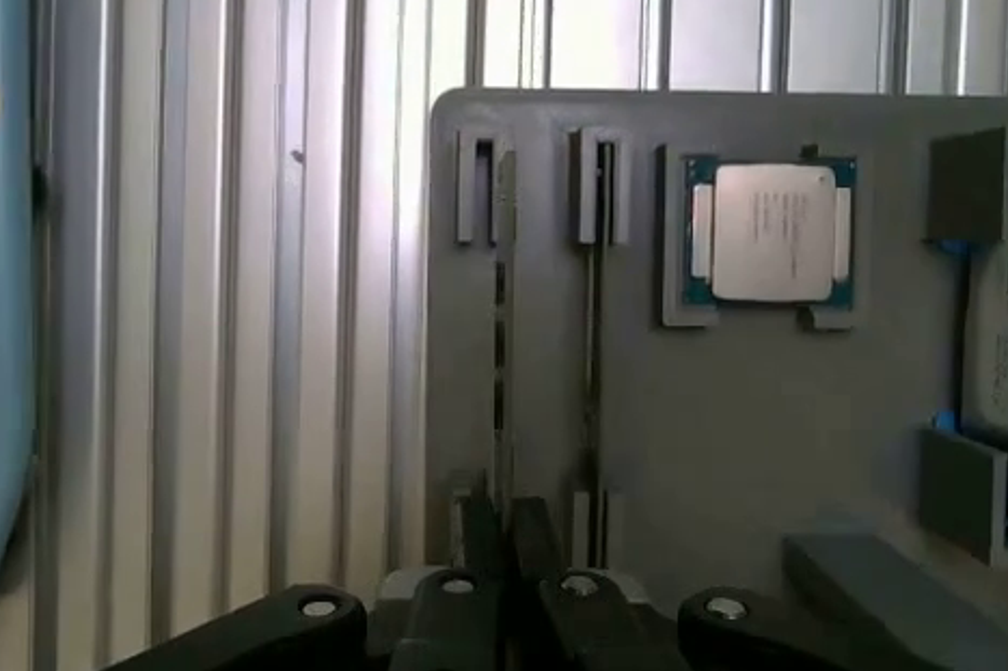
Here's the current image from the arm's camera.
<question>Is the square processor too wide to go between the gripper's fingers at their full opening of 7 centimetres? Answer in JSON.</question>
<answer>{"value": false}</answer>
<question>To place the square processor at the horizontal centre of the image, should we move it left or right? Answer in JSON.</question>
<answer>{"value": "left"}</answer>
